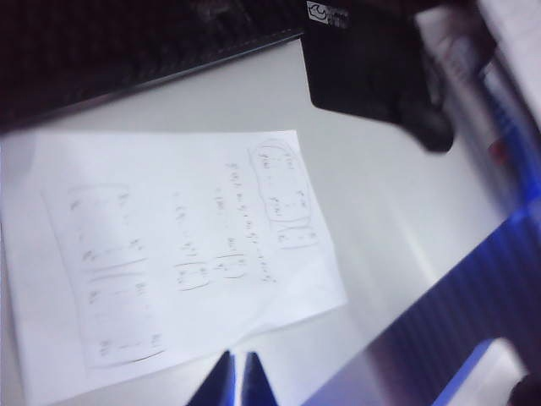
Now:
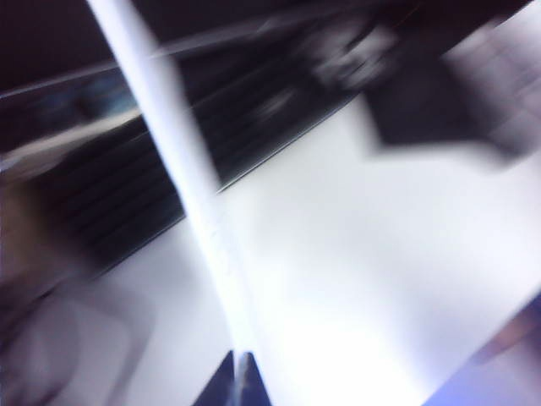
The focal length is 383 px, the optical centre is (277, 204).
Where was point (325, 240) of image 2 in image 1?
[235, 196]
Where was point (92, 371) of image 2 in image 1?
out of view
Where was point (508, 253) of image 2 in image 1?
[413, 245]
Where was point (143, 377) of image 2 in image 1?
out of view
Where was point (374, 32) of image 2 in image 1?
out of view
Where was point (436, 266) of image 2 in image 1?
[348, 246]
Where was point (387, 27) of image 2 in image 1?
out of view
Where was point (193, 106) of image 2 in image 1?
out of view
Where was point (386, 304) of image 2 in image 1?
[292, 279]
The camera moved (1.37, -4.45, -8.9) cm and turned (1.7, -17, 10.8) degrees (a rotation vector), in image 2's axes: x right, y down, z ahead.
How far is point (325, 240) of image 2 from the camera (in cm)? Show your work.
Same point in image 1: (235, 196)
Lens distortion: small
Without the rotation = (235, 196) rotated by (-1.7, 17, -10.8) degrees = (349, 205)
Parallax in y = 205 − 240 = -35 px
Pixels from centre = 205 − 204 = 1 px
Depth = (focal length × move down − pixels from centre × move ahead) / parallax = (383 × (-4.45) − 1 × (-8.9)) / (-35) = (-1704.35 − (-8.9)) / (-35) = -1695.45 / (-35) = 48.4 cm
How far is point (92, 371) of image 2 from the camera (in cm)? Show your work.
Same point in image 1: out of view, so can't triangulate
Depth by eye ≈ 38.3 cm
